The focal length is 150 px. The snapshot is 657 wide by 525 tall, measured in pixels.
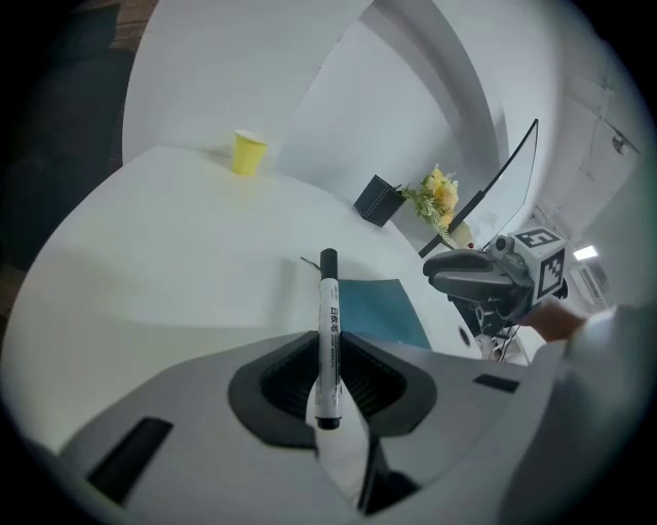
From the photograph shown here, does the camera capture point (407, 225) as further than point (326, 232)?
Yes

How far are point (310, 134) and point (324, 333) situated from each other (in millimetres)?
602

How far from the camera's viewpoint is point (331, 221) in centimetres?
32.1

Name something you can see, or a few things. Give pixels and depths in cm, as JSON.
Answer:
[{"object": "black cap", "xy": [329, 265], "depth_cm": 14.5}]

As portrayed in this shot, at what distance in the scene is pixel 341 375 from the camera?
0.328 feet

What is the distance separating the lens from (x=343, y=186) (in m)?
0.662

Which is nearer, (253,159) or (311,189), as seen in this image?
(253,159)

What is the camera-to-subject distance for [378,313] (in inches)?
7.32

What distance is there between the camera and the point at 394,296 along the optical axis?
226 mm

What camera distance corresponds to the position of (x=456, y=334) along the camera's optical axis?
29.1 centimetres

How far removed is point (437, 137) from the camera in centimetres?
56.1

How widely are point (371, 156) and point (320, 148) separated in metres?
0.229

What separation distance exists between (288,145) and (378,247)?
0.460 meters

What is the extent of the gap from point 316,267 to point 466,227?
2.762ft

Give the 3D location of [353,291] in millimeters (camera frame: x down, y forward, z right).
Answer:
(41, 191, 32)

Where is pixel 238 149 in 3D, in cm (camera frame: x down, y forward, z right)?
(-20.5, 22.6, -16.5)

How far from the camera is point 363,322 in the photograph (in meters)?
0.166

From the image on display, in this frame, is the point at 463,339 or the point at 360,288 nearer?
the point at 360,288
